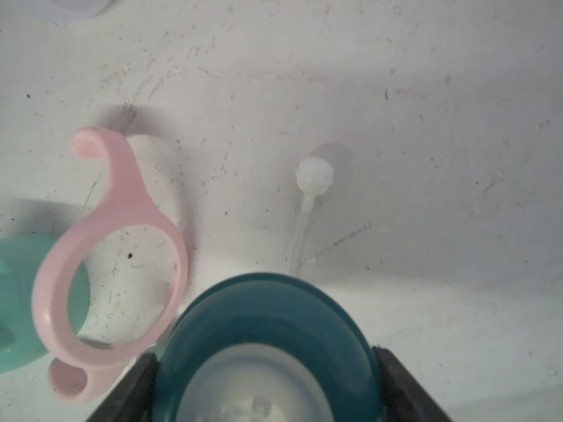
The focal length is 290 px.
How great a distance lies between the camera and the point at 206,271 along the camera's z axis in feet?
0.54

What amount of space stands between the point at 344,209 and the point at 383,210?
2.0cm

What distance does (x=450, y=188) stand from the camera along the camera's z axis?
154 millimetres

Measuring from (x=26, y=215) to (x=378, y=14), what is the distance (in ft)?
0.75

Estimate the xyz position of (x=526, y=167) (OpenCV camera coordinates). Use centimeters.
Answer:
(11.9, -2.0, 15.1)

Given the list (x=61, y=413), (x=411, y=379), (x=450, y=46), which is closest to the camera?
(x=411, y=379)

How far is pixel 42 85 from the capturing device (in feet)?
0.55

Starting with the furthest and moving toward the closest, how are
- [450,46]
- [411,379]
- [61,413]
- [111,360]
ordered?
[61,413], [450,46], [111,360], [411,379]

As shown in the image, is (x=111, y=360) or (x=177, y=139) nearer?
(x=111, y=360)

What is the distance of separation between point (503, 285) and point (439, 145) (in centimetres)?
7.2

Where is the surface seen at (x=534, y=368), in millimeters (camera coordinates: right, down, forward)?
(123, 71, 154)

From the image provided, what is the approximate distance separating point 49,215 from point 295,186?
0.15 metres

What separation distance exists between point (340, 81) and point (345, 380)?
131mm

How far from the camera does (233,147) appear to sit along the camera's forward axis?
160 millimetres

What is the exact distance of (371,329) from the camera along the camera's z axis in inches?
6.26

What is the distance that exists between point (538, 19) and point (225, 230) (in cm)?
18.4

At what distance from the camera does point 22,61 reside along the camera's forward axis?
0.547ft

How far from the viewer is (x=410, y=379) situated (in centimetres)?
7.3

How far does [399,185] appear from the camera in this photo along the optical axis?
0.15 m

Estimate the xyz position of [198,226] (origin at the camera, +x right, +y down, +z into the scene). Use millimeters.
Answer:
(-48, 8, 163)

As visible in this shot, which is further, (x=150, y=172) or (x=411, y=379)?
(x=150, y=172)

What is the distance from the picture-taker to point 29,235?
165mm
